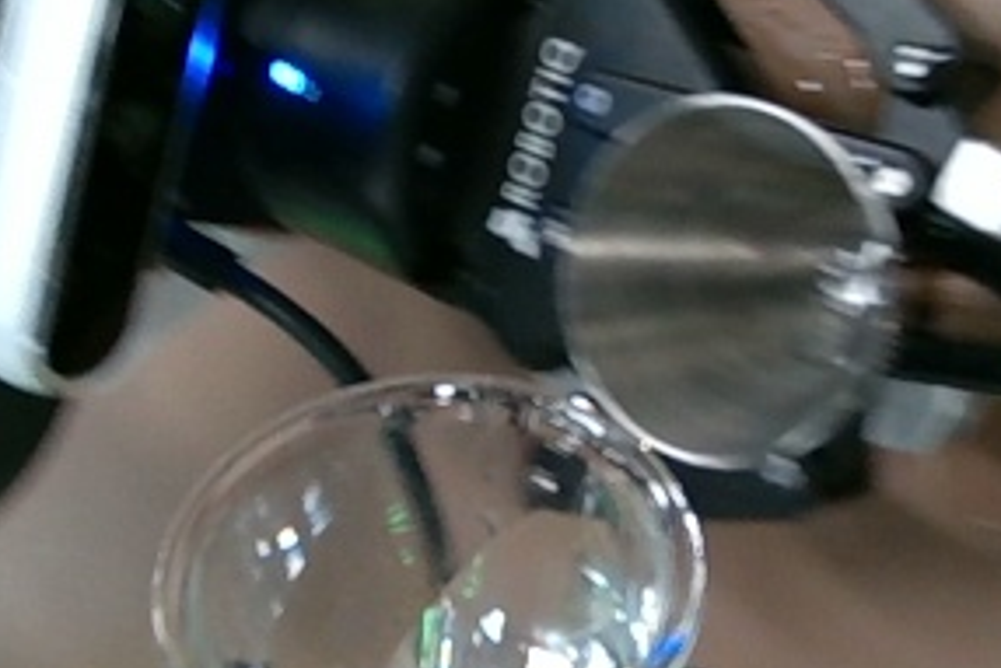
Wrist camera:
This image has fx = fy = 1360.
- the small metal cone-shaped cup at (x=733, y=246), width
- 47 mm.
